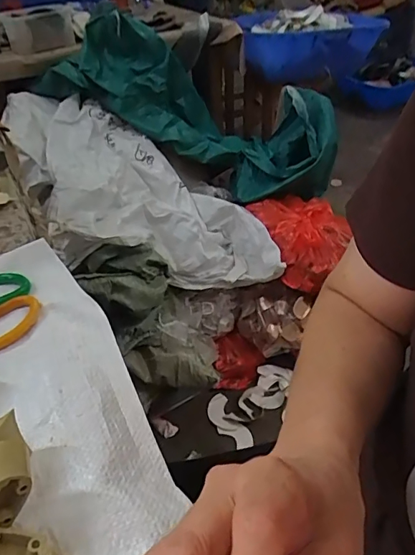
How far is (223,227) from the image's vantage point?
125.0 centimetres

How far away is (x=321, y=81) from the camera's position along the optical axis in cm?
164.4

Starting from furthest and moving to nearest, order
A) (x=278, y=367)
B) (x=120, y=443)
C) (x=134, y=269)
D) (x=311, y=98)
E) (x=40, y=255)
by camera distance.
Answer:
1. (x=311, y=98)
2. (x=278, y=367)
3. (x=134, y=269)
4. (x=40, y=255)
5. (x=120, y=443)

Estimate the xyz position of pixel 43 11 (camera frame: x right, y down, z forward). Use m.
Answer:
(-0.489, -0.790, 1.348)

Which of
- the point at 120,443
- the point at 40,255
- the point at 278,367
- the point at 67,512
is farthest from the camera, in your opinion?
the point at 278,367

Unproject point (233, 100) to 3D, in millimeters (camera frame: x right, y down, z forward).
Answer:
(156, -1069, 2758)

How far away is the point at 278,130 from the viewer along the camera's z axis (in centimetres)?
146.9

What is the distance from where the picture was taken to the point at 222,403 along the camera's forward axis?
1196 mm

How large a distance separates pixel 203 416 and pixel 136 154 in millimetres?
708

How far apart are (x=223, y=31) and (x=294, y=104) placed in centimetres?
41.2

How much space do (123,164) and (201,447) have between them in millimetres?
726

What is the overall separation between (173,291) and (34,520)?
871mm

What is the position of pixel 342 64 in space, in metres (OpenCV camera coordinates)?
(0.488, -0.767, 1.652)

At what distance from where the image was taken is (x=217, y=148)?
143.7 centimetres

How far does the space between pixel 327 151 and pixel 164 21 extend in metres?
0.770

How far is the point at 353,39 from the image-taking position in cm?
160.5

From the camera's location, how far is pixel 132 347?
998 mm

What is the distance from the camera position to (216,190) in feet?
4.516

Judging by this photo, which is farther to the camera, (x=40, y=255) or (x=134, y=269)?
(x=134, y=269)

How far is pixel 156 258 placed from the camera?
101.1 centimetres

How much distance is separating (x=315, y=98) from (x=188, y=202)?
0.513m

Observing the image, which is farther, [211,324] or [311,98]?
[311,98]

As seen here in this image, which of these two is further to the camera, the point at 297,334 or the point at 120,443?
the point at 297,334
